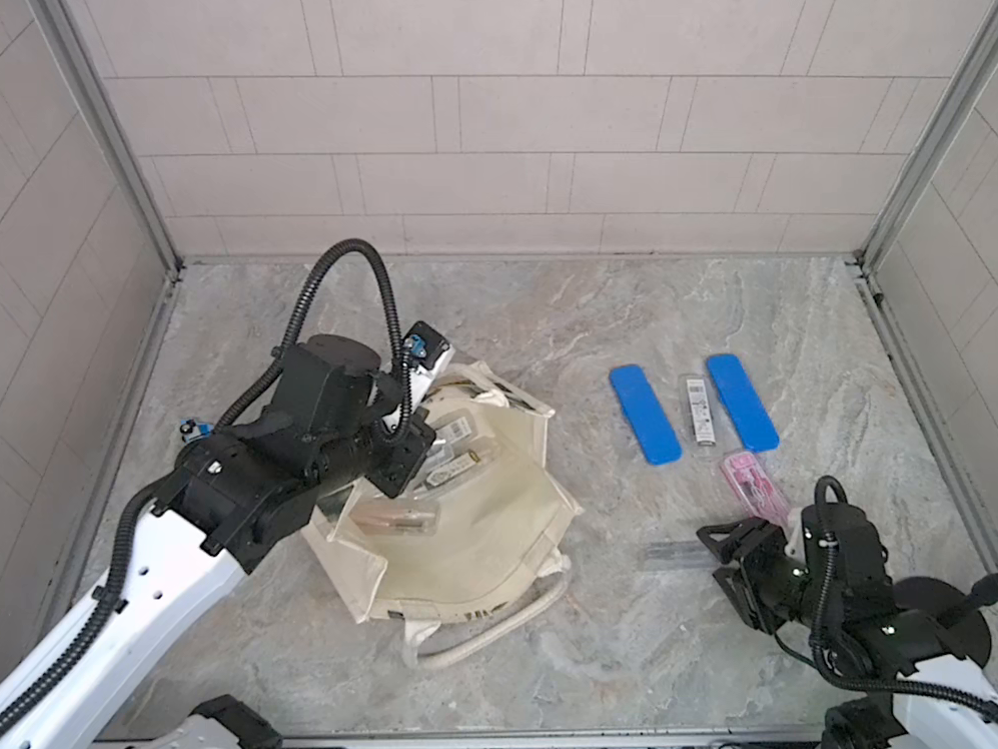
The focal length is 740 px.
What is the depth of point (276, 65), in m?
0.986
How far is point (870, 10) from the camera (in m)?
0.936
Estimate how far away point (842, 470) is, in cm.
96.9
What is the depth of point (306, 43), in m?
0.965
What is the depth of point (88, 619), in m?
0.416
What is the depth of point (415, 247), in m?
1.239
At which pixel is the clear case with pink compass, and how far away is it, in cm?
(374, 518), 88.2 cm
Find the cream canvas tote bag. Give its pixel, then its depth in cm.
(471, 555), 83.2 cm
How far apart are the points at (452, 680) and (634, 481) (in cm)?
33.0
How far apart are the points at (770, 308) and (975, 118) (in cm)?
36.8
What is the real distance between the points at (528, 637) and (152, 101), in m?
0.857
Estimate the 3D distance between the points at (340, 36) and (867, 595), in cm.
86.1
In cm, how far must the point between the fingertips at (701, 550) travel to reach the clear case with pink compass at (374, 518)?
38.4
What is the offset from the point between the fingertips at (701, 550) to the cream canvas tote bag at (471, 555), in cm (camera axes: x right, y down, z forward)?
-26.4, 0.0, -1.9
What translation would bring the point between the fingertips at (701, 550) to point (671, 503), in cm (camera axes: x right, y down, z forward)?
-1.3, -3.2, 8.8
